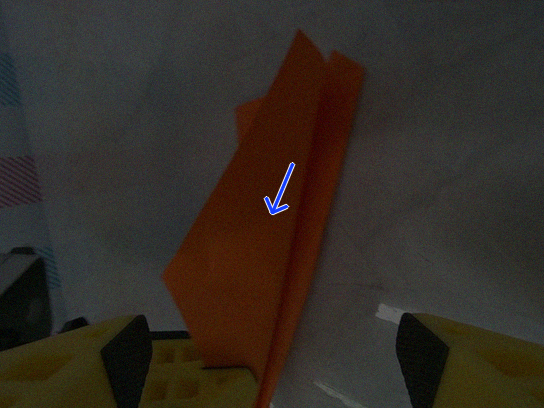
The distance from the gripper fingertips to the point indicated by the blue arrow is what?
1.8 inches
